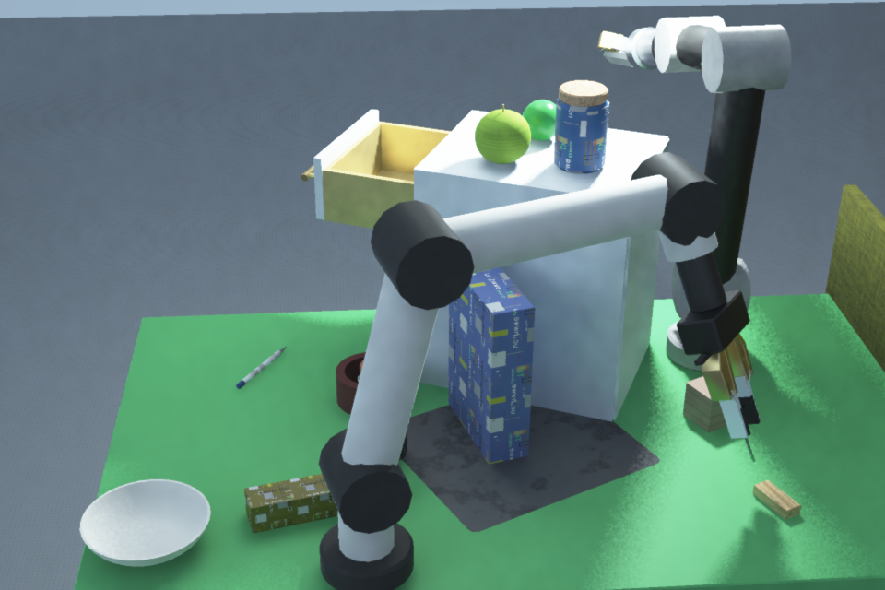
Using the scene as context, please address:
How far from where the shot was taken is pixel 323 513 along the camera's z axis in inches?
62.89

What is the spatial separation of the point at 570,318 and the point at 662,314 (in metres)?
0.366

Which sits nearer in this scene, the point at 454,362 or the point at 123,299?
the point at 454,362

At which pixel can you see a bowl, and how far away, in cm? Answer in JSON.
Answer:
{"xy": [145, 522], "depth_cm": 158.9}

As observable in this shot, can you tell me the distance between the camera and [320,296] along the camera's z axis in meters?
3.521

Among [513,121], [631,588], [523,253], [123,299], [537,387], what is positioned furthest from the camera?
[123,299]

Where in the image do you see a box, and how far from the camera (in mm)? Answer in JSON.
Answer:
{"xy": [492, 364], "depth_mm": 1629}

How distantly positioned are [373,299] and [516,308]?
6.302ft

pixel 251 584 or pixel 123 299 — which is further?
pixel 123 299

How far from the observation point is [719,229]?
1809mm

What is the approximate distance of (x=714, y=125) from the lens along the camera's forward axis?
1.745 metres

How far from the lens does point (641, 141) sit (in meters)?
1.812

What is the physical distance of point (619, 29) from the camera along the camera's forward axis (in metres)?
5.692

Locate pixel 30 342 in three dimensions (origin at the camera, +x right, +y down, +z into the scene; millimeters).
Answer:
(-1057, 122, 3298)

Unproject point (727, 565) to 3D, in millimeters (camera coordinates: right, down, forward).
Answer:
(340, 322, 1530)

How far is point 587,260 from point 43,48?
168.58 inches

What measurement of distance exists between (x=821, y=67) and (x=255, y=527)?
13.944ft

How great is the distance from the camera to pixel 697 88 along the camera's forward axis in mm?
5018

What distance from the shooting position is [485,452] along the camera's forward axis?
1709 mm
